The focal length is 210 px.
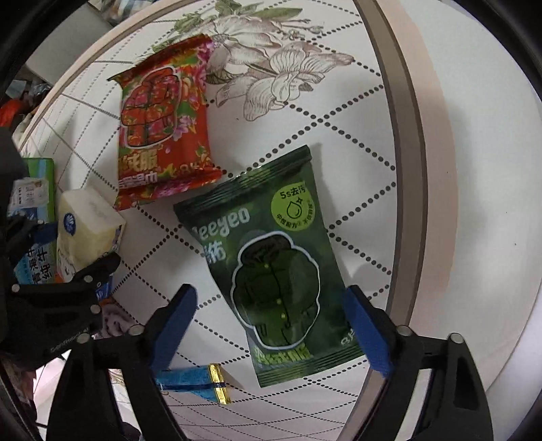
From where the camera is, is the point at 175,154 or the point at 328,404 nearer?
the point at 175,154

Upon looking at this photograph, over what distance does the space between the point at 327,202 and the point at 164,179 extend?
0.294 ft

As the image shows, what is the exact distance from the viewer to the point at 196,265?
0.125m

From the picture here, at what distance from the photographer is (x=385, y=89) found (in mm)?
89

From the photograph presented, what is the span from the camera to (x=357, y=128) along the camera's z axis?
0.097 m

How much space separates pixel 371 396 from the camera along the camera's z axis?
12.5cm

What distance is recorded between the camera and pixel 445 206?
0.094m

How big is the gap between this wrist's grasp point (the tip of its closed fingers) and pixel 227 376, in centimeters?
9.3

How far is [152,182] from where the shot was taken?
10.2cm

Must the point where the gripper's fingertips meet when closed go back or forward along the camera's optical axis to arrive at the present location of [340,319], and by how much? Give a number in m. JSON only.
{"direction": "back", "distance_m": 0.021}

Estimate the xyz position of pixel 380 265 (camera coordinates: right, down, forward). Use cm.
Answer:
(6.5, 2.1, 10.8)

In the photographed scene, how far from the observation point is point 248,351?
133 millimetres

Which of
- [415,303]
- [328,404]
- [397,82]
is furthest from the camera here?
[328,404]

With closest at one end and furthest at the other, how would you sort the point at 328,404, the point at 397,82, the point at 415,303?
the point at 397,82, the point at 415,303, the point at 328,404

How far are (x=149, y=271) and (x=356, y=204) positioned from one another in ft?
0.474

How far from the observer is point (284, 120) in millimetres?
103

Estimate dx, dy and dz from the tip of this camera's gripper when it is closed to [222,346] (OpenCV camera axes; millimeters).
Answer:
(-36, 50, 5)

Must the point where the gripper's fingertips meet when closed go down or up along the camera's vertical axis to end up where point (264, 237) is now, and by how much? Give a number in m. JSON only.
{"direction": "up", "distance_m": 0.033}

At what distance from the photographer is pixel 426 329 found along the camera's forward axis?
108 millimetres

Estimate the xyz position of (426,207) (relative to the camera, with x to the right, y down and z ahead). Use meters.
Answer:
(0.093, -0.014, 0.097)

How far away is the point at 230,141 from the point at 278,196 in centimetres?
4.3

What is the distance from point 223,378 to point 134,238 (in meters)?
0.134

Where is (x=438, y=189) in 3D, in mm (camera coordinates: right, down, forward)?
(103, -25, 94)

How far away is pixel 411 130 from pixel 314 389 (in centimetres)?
19.8

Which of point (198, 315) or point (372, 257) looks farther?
point (198, 315)

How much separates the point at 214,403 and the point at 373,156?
0.828 ft

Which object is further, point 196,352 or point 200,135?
point 196,352
